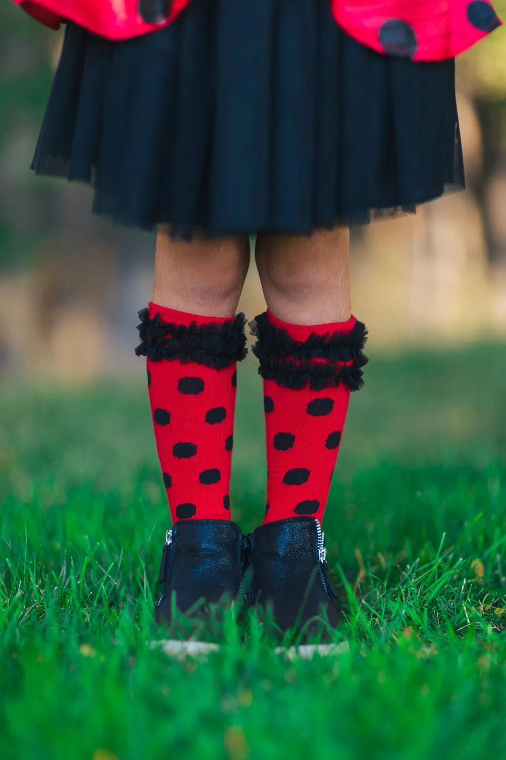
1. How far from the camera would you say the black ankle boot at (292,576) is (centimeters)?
I'd estimate 99.6 centimeters.
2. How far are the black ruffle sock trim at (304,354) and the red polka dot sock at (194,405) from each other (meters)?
The distance is about 0.103 meters.
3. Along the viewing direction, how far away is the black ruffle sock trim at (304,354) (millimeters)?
Its depth is about 1010 millimeters.
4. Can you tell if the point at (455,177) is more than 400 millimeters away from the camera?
Yes.
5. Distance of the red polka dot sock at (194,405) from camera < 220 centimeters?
Yes.
